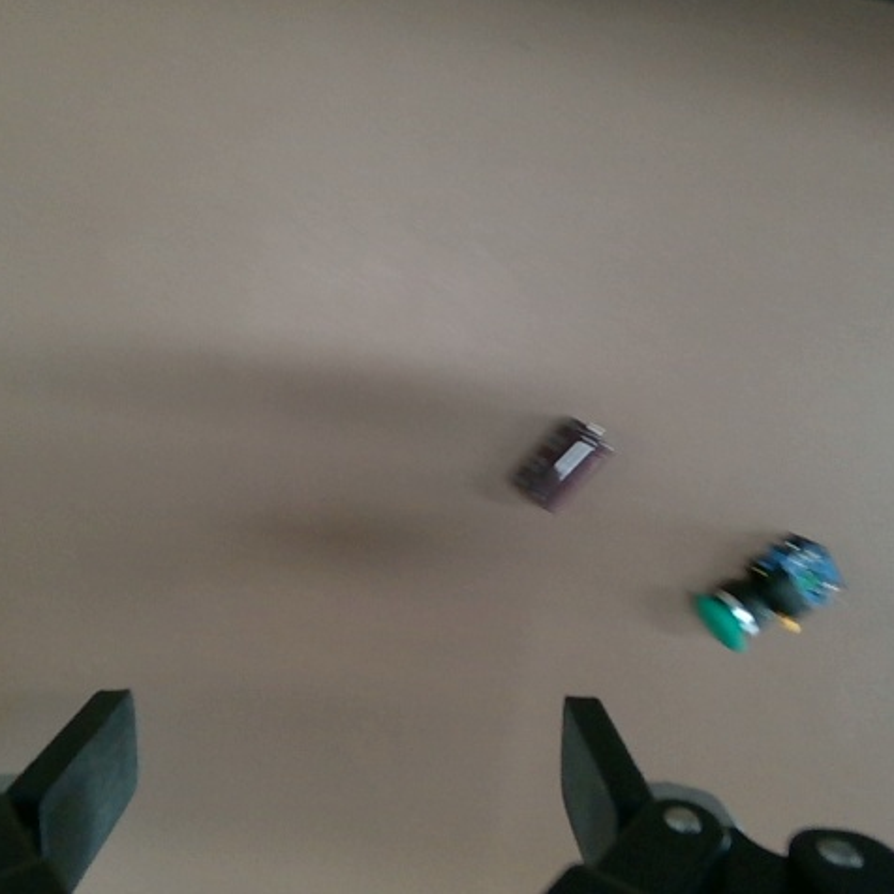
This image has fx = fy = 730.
The distance from the camera to the small dark block comes out to 42.0 cm.
Looking down the gripper's axis, the fingertips are behind the green-capped button by 26.6 cm.
Along its own axes, the gripper should go toward the small dark block by 10.4 cm right and 1.9 cm up.
The horizontal offset in the image from the tool tip to the green-capped button is 22.8 cm right.
